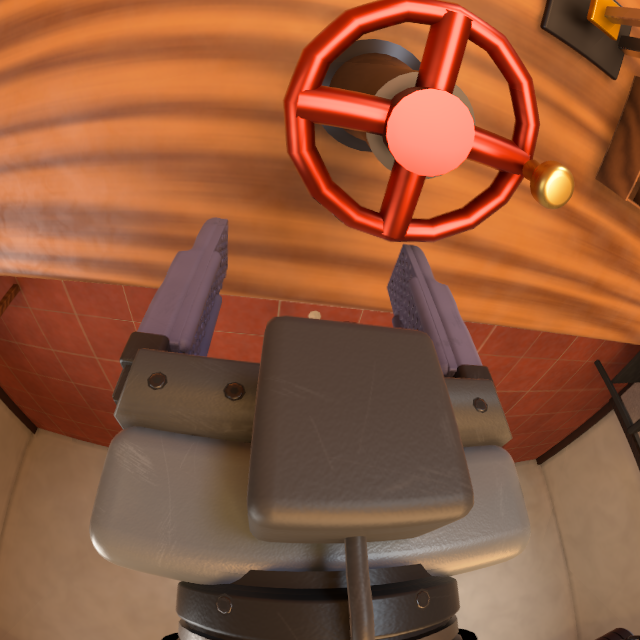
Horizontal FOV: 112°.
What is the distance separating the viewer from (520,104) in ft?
0.32

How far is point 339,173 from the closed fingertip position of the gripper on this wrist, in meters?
0.13

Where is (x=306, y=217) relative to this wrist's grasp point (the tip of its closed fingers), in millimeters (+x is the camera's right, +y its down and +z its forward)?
(-9, -59, 127)

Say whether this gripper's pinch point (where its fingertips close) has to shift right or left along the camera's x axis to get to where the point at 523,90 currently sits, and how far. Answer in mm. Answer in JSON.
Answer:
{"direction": "right", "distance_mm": 86}

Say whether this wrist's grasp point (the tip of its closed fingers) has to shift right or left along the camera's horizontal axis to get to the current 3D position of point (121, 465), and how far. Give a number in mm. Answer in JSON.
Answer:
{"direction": "left", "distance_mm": 34}

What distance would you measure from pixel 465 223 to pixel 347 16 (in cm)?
10.3

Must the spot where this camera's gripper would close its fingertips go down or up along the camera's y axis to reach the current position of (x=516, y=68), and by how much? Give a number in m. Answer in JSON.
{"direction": "up", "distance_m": 0.068}

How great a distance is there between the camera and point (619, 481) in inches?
79.19

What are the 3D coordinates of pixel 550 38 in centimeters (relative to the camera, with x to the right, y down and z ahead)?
(19.0, -23.2, 15.0)

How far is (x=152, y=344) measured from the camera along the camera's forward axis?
82 mm

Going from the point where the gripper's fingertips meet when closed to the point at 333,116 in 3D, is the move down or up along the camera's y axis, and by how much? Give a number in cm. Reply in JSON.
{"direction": "up", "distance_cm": 4.4}

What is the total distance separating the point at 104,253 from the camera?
0.29m

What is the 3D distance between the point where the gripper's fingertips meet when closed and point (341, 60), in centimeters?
14.6

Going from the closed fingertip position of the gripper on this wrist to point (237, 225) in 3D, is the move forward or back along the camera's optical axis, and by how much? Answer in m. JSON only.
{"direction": "forward", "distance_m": 0.130}

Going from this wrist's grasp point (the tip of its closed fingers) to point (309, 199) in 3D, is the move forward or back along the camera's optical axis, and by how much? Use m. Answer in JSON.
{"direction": "forward", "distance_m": 0.115}

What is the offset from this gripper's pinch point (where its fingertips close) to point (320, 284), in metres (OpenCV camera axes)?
(0.004, -0.005, 0.182)

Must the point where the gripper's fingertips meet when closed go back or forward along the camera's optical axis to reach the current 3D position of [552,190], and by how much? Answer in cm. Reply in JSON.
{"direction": "back", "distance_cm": 5.8}

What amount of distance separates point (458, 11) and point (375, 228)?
0.10 meters

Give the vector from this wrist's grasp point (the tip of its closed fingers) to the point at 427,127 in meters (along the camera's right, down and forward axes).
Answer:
(0.043, -0.040, -0.052)

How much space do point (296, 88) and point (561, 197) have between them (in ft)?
0.36
